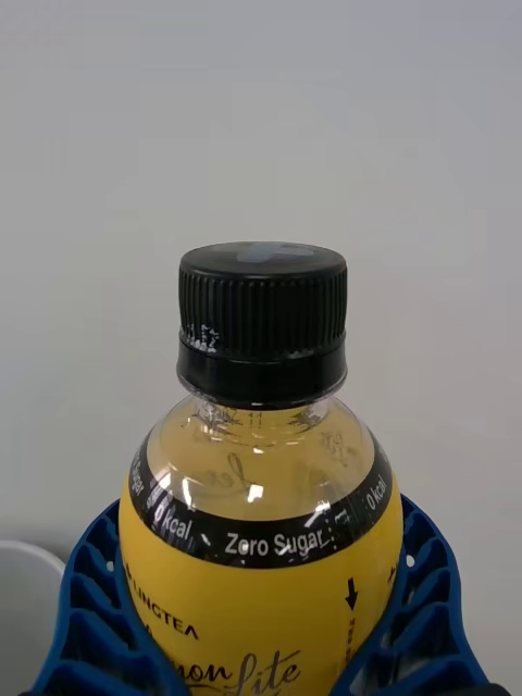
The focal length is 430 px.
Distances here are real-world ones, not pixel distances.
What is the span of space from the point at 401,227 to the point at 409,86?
0.225 ft

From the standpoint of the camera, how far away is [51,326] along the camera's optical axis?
27.0 centimetres

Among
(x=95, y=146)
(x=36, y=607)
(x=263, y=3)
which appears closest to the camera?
(x=263, y=3)

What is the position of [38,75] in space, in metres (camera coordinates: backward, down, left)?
(-0.232, -0.151, 0.120)

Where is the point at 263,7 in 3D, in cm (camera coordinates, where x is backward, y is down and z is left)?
(-21.0, -17.1, -0.4)

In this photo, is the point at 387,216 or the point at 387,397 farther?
the point at 387,397

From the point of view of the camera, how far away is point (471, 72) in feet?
0.673

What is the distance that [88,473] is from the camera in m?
0.304

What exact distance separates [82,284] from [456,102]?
0.227m

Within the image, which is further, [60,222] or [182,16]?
[60,222]

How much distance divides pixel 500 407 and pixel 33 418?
11.81 inches

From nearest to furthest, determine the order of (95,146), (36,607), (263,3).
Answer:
(263,3) < (95,146) < (36,607)

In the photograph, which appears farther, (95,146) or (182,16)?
(95,146)

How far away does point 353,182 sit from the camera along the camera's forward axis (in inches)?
8.97

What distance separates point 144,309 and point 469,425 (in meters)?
0.207

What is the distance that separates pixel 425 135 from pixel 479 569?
25.3 centimetres

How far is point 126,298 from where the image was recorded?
260 mm

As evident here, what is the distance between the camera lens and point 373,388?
0.257m

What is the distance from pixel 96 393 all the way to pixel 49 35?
0.204 meters

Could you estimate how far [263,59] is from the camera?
21.7 centimetres

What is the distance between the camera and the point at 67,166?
0.797 feet

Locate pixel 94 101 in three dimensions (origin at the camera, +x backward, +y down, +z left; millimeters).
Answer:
(-232, -137, 89)

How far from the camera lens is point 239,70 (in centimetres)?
22.0
